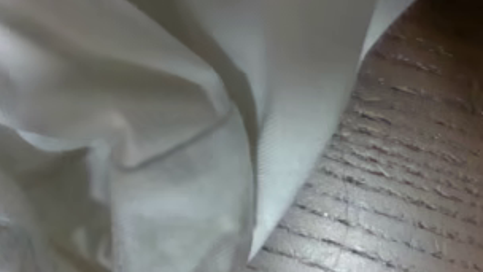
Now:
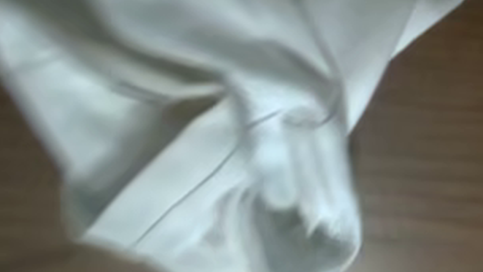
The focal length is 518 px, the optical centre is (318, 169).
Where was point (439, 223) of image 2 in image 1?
out of view
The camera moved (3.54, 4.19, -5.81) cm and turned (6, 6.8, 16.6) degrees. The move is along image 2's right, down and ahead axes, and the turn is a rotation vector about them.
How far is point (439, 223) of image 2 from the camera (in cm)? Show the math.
Match in image 1: out of view, so can't triangulate
Estimated depth ≈ 20.1 cm
